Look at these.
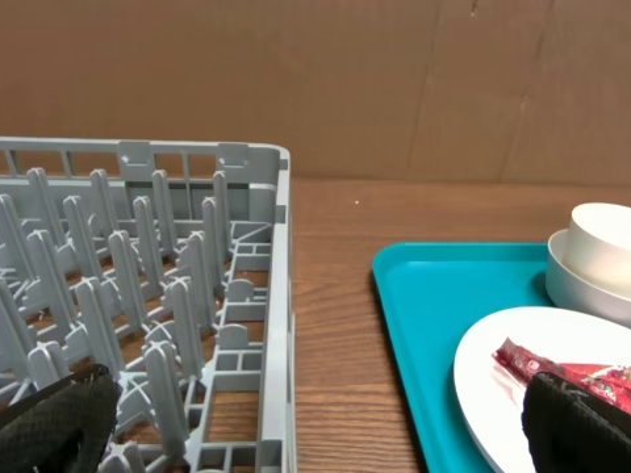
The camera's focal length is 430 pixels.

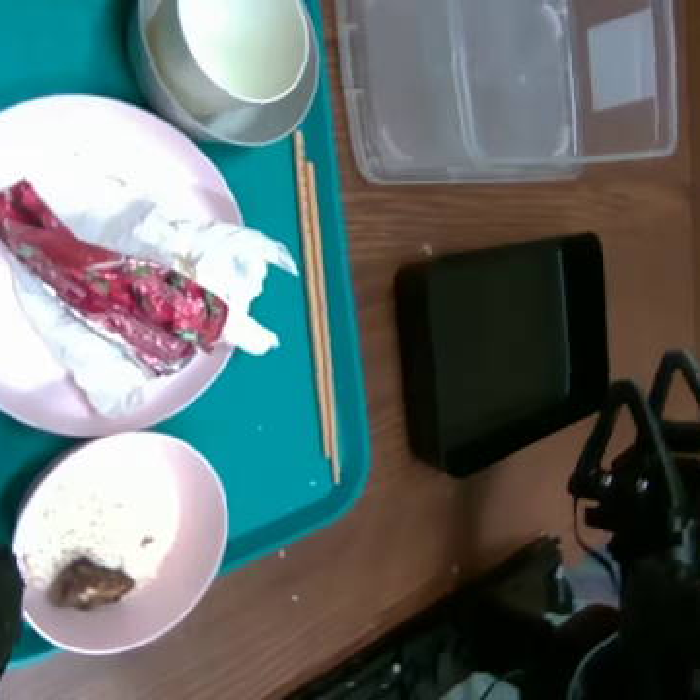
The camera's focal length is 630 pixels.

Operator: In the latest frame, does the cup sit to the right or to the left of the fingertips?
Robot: left
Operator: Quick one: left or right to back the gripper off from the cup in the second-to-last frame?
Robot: left
